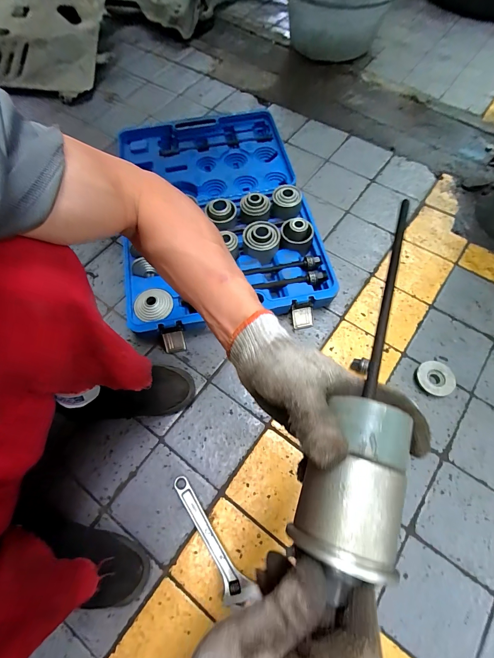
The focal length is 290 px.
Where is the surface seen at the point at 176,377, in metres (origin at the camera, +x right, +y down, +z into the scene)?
(-0.145, 0.104, 0.591)

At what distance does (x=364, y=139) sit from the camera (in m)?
0.994

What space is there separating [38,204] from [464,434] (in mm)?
744

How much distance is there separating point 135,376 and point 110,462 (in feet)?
0.905

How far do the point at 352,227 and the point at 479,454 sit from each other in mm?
607

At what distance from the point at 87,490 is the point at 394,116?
53.97 inches

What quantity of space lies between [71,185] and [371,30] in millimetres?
1429

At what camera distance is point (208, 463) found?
552 mm

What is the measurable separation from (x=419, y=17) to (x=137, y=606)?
2109 mm

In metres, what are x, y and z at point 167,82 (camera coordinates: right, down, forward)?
(-0.293, -0.884, 1.125)

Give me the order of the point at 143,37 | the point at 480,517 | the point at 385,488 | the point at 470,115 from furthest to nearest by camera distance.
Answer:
the point at 143,37, the point at 470,115, the point at 480,517, the point at 385,488

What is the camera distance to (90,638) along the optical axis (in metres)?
0.433

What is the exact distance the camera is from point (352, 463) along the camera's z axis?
186 mm

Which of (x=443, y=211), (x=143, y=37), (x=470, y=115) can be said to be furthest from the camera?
(x=143, y=37)

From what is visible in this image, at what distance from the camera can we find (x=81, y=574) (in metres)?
0.350

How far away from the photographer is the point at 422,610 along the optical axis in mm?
446

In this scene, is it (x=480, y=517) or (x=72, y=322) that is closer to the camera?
(x=72, y=322)

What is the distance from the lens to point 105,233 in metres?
0.279

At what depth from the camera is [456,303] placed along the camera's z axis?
2.302 ft

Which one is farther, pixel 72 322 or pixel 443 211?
pixel 443 211

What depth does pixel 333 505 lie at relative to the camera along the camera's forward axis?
0.589 feet

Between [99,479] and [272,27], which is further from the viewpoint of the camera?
[272,27]

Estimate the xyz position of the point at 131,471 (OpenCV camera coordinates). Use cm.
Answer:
(-22.7, 28.2, 54.5)
